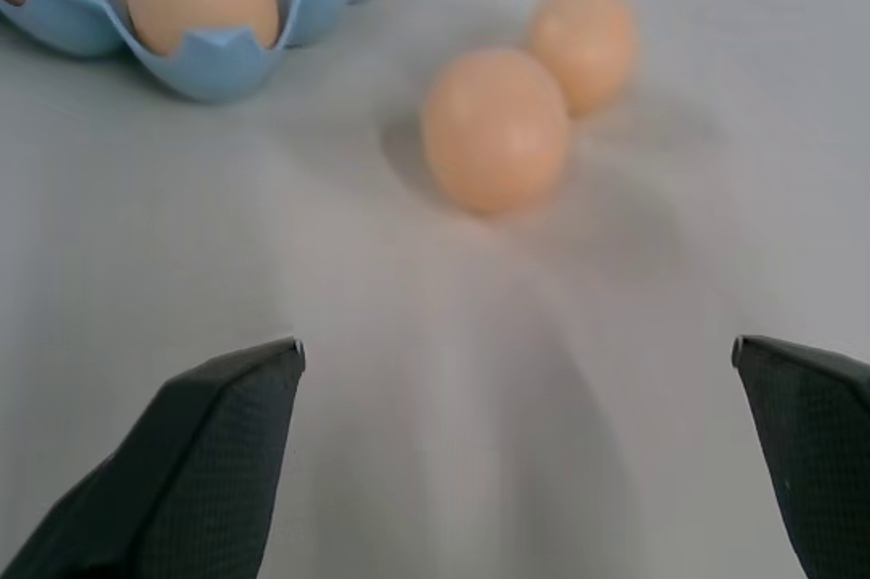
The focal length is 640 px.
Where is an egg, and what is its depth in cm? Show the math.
Position in the image: (493, 114)
Edges: (475, 52), (515, 209)
Size in the image = sqrt((515 - 475)**2 + (209 - 52)**2) = 162 px
True size ~ 4.5 cm
Depth = focal length * true size / size in the image = 640 * 4.5 / 162 = 17.8 cm
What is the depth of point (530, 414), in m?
0.148
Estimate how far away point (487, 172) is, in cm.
17.5
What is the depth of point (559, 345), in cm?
16.2
